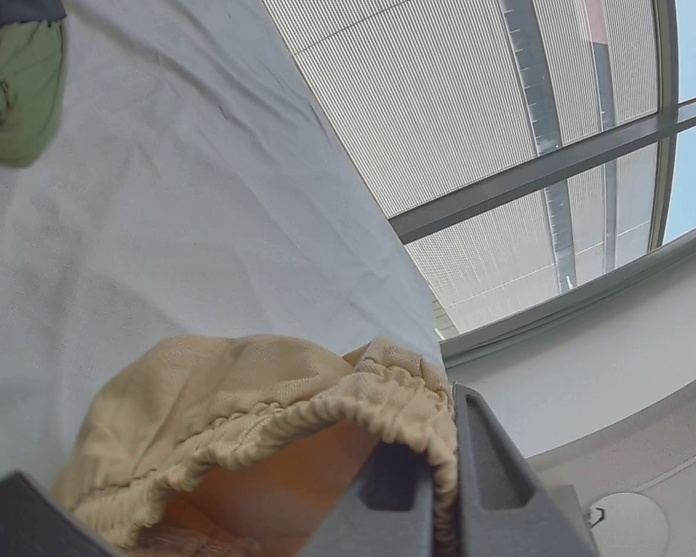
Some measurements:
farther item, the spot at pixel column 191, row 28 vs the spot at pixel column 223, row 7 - the spot at pixel column 223, row 7
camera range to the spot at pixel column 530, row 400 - 163.5 cm
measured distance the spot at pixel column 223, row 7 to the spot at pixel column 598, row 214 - 191.8 cm
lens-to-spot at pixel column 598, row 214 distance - 133.5 cm
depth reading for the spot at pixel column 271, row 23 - 82.1 cm
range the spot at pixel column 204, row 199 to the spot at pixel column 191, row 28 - 34.5 cm
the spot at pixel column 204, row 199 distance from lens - 43.5 cm
